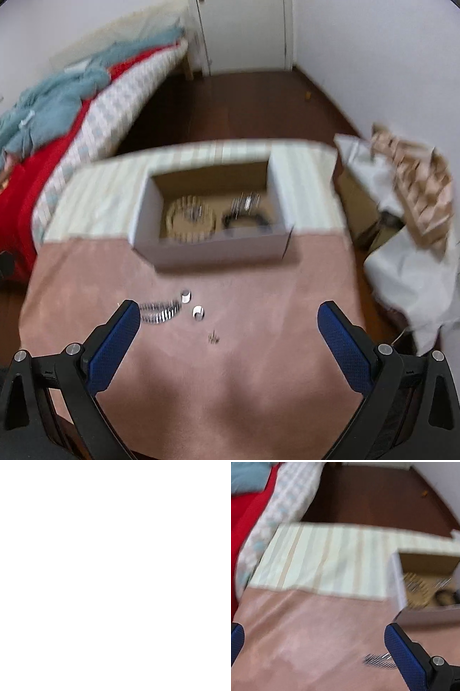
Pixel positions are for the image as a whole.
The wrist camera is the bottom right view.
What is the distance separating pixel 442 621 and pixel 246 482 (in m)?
0.72

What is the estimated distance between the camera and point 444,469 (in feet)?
3.93

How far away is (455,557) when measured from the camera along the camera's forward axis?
322 millimetres

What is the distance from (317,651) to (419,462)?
7.561 feet

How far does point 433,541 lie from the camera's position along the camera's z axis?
437mm

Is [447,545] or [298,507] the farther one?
[298,507]

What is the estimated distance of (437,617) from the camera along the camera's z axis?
0.28 meters

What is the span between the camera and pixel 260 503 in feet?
1.52

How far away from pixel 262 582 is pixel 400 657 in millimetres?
333

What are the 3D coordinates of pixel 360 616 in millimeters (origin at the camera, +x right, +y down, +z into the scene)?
(29, 72, 311)

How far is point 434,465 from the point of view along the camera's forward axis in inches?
53.45

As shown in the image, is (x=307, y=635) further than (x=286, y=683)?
Yes

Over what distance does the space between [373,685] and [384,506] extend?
1.38 metres

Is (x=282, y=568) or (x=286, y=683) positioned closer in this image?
(x=286, y=683)

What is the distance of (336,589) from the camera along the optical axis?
343 mm

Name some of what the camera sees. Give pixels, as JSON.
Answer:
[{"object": "chain", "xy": [378, 661]}]

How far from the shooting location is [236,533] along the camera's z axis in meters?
0.36

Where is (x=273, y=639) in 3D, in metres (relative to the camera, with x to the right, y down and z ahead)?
(-0.124, 0.114, 0.274)
